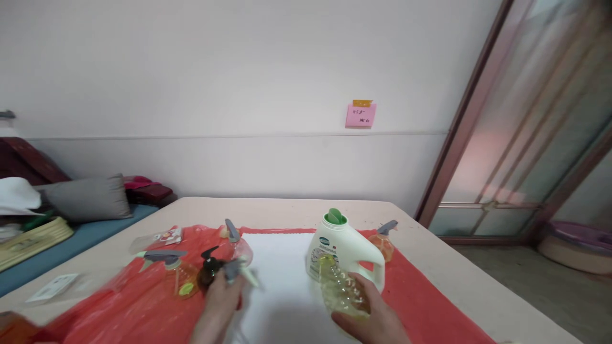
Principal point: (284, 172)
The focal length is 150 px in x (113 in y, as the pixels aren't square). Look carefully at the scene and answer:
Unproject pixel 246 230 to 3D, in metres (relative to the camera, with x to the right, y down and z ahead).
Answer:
(-0.157, 0.320, 0.630)

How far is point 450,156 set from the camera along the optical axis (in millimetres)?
780

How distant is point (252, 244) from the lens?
557mm

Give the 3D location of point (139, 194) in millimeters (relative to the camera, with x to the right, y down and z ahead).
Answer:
(-850, 174, 891)

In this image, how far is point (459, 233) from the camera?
107.9 cm

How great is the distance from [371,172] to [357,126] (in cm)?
41.2

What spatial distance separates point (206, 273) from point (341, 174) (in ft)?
3.122

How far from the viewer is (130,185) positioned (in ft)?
2.948

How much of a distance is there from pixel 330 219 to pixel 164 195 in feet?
3.329

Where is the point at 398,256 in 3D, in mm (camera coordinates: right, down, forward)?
(379, 372, 500)

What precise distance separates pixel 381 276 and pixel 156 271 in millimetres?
620

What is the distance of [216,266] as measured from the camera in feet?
1.236

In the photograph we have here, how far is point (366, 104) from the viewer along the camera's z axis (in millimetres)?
735

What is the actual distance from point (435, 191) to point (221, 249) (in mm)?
1176

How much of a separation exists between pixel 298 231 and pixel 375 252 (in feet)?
1.083

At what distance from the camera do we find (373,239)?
1.725 feet

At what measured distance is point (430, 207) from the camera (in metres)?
0.934

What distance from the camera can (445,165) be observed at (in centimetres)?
81.7
